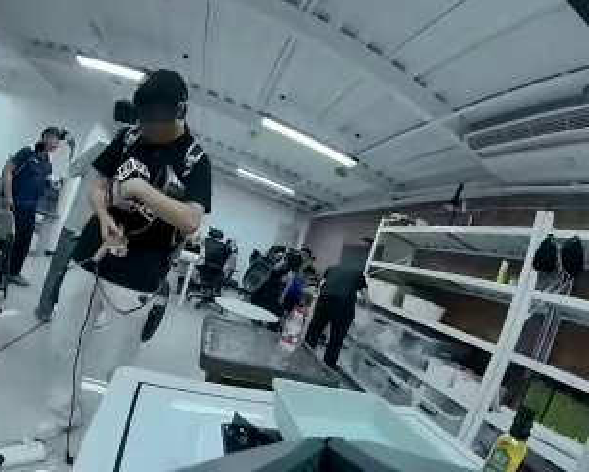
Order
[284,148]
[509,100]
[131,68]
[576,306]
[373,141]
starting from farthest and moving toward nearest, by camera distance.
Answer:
[284,148]
[373,141]
[131,68]
[509,100]
[576,306]

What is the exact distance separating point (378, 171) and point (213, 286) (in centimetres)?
322.3

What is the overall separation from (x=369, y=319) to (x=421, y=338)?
2.477 feet

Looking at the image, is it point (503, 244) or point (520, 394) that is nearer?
point (520, 394)

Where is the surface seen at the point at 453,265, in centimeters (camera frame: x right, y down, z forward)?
(175.7, 27.7, 291.7)

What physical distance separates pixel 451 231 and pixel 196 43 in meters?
3.133

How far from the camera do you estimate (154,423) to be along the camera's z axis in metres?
0.364

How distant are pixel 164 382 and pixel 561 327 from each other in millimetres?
2615

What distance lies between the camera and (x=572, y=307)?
49.66 inches

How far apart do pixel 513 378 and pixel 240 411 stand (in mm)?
2304

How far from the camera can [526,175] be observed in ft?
7.399

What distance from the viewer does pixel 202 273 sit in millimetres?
4622

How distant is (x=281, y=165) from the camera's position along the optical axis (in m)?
5.536

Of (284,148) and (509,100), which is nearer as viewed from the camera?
(509,100)

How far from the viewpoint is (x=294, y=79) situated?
301.5 cm

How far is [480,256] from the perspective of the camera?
2635 millimetres

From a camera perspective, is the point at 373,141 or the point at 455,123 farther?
the point at 373,141

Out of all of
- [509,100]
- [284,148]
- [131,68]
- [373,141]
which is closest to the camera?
[509,100]

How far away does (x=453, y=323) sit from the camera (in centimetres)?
252.9

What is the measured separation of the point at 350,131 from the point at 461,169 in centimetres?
146.8

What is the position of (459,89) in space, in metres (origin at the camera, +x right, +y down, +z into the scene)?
(1.337, -1.298, 2.180)

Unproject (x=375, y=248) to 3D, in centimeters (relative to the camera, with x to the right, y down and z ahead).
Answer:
(98.6, 13.5, 347.5)

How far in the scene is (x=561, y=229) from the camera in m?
1.968
